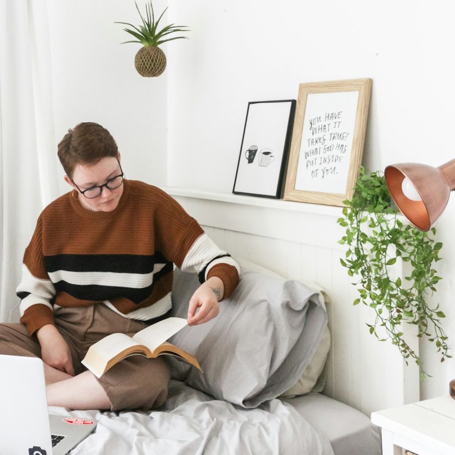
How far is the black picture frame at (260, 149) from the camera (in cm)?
226.0
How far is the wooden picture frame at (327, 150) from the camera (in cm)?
200.4
